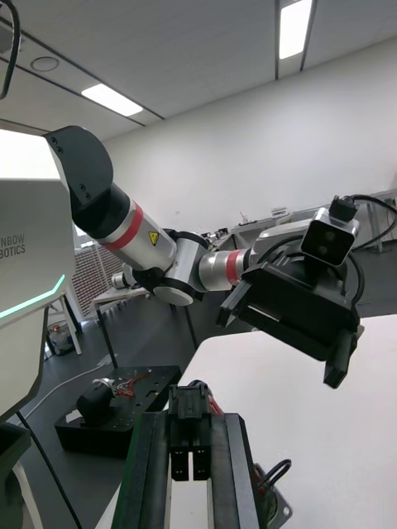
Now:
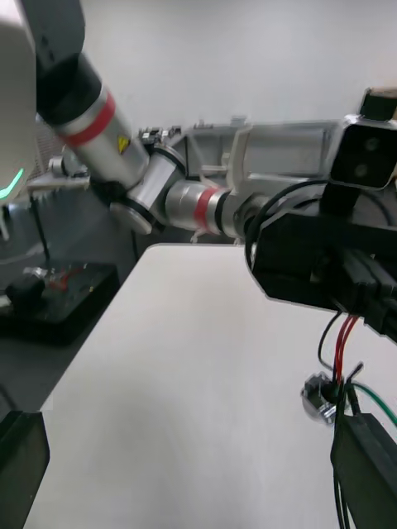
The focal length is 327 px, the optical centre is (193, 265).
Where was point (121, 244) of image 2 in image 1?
[183, 344]
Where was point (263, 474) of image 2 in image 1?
out of view
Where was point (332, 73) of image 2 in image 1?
[359, 154]
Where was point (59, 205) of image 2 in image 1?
[124, 316]
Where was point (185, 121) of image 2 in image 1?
[230, 221]
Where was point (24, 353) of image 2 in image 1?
[95, 469]
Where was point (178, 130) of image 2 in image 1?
[224, 230]
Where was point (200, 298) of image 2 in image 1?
[257, 384]
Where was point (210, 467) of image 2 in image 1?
out of view
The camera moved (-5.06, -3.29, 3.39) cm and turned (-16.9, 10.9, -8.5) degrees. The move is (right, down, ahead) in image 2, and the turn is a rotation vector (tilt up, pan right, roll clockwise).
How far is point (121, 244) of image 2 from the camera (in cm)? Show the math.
In image 1: (183, 344)
Lens distortion: small
Corrected for the turn = (183, 344) rotated by (16.9, -10.9, 8.5) degrees = (116, 240)
Disparity in x = 116 − 121 = -5 px, too small to triangulate
Estimated depth ≈ 297.6 cm
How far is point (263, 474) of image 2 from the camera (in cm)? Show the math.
In image 1: out of view, so can't triangulate
Estimated depth ≈ 47.7 cm
